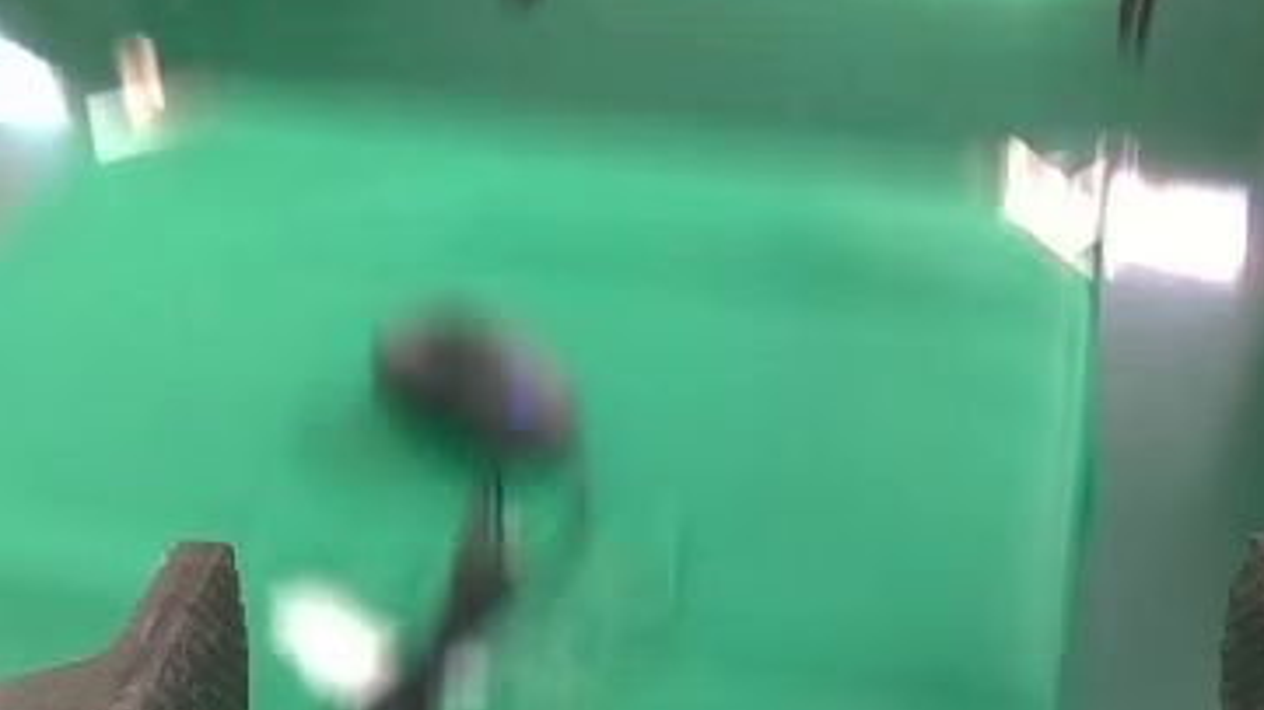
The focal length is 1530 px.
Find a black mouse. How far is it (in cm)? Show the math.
Location: (460, 372)
Edges: (384, 340), (575, 427)
Span in the image = √((575 - 384)² + (427 - 340)²) = 210 px
Physical span ≈ 9.4 cm
Depth = focal length × physical span / span in the image = 1530 × 9.4 / 210 = 68.5 cm
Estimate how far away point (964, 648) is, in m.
0.56
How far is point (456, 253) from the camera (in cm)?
72.3
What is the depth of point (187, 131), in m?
0.80
